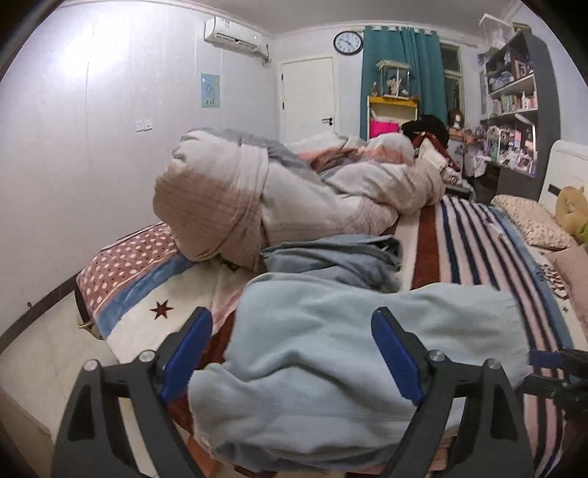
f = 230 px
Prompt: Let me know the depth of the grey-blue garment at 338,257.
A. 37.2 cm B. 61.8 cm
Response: A

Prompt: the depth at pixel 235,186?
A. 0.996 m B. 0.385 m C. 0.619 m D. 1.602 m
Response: B

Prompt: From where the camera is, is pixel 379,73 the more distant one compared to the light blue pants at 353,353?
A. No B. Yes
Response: B

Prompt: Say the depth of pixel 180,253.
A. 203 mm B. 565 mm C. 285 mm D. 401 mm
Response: B

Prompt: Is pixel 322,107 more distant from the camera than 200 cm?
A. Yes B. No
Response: A

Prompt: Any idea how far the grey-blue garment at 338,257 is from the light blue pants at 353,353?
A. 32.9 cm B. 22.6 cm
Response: B

